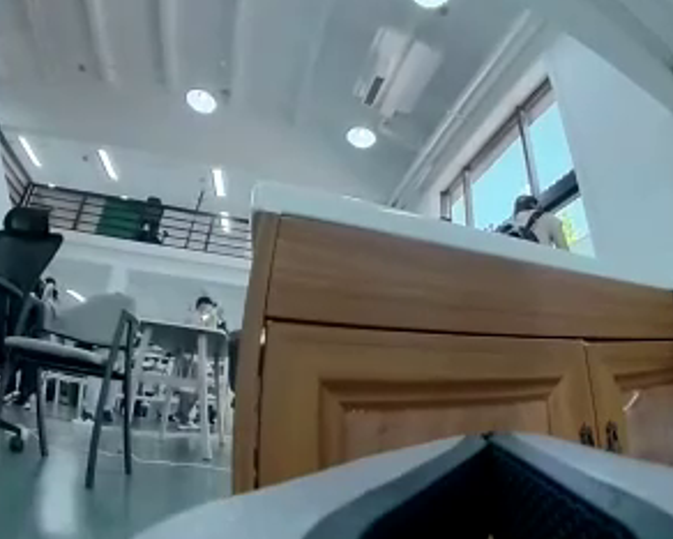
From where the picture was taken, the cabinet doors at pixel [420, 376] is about 229 mm away.
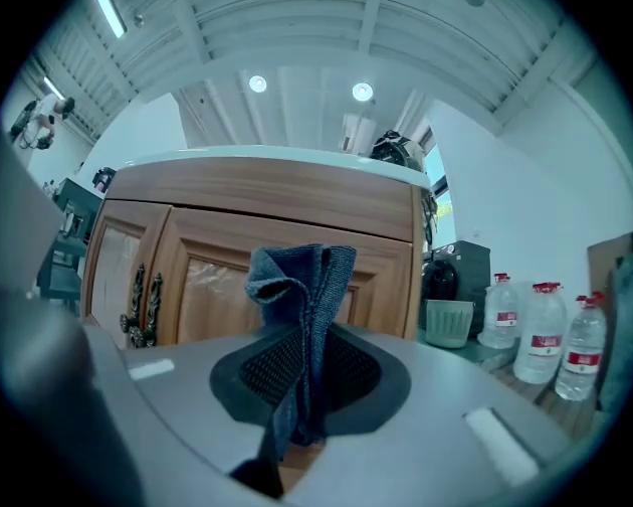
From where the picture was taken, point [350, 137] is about 4410 mm away.
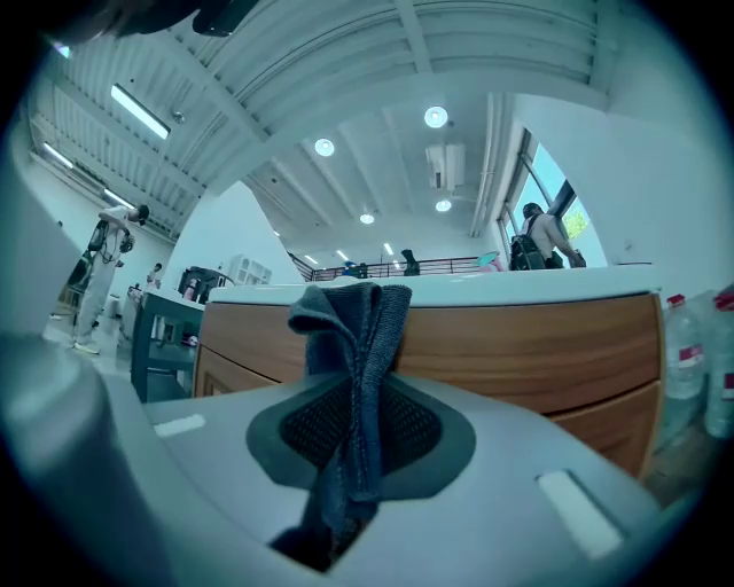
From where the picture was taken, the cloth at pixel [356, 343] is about 98 mm away.
